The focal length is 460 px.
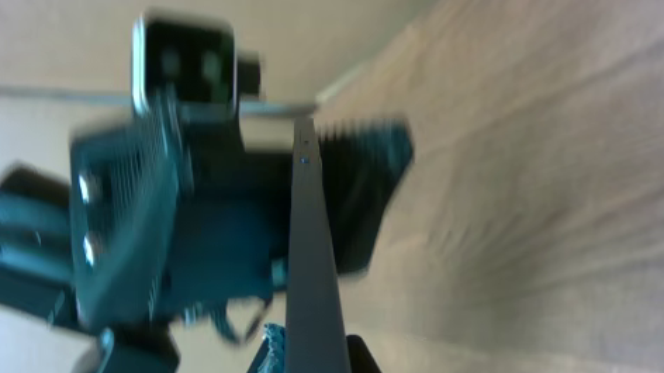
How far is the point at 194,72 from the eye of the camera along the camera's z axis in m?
0.206

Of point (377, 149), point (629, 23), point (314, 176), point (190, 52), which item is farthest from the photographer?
point (629, 23)

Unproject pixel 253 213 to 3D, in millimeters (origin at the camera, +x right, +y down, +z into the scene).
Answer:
(-32, 11, 190)

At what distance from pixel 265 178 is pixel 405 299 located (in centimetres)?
40.0

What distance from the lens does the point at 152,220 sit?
12.6 centimetres

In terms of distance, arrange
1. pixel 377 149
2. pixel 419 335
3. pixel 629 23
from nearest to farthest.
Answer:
pixel 377 149 < pixel 629 23 < pixel 419 335

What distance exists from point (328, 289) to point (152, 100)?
14.8cm

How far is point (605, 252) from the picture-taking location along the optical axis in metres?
0.326

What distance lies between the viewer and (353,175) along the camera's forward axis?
0.172 m

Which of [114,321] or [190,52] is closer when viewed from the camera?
[114,321]

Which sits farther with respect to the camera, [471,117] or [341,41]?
[341,41]

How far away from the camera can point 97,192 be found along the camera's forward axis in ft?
0.494

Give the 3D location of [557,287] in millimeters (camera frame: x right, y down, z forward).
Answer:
(180, 81, 362)

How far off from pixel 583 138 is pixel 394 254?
0.934ft

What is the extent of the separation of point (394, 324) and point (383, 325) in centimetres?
2.9

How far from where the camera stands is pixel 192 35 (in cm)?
20.5

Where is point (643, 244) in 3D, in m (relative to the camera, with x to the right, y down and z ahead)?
(0.208, 0.038, 0.301)

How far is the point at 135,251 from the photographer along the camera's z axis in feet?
0.429

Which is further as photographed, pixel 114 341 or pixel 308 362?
pixel 114 341

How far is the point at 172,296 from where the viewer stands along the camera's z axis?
16.4cm

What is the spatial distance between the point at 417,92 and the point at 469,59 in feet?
0.297

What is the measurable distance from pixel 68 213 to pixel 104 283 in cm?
10.5

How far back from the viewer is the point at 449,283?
48.1 cm
